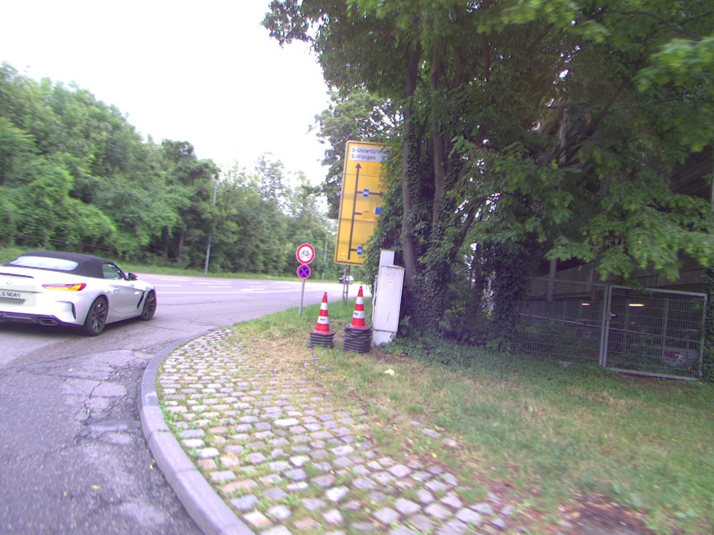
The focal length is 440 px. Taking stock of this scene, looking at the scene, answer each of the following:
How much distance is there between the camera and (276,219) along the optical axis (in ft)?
158

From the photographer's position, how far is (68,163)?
31.7 meters

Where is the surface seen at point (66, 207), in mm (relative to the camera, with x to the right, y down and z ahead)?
(-17384, -3481, 27748)

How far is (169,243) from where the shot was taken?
126 ft

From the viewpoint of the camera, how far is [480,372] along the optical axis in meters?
7.75

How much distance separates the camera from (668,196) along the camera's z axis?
5282 mm

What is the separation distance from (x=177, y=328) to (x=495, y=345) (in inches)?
271

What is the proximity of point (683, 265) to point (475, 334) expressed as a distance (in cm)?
577

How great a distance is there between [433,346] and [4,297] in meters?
7.09

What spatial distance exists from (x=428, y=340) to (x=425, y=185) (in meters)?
4.24

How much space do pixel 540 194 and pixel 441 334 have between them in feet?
15.6

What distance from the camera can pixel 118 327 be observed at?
9.16 metres

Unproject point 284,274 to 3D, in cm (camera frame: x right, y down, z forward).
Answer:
(-1018, 103, 6315)

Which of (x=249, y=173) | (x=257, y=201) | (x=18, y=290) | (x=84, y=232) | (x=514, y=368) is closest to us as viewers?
(x=18, y=290)

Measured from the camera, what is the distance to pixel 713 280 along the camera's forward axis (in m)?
8.87

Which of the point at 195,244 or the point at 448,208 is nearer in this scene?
the point at 448,208

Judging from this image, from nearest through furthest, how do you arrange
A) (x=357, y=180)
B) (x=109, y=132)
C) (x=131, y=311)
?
1. (x=131, y=311)
2. (x=357, y=180)
3. (x=109, y=132)

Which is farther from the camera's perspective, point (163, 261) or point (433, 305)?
point (163, 261)

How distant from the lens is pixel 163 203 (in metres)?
35.1

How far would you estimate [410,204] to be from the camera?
9936 millimetres

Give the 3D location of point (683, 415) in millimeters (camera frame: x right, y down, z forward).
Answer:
(4605, 2007, 5890)

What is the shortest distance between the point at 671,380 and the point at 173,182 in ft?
118
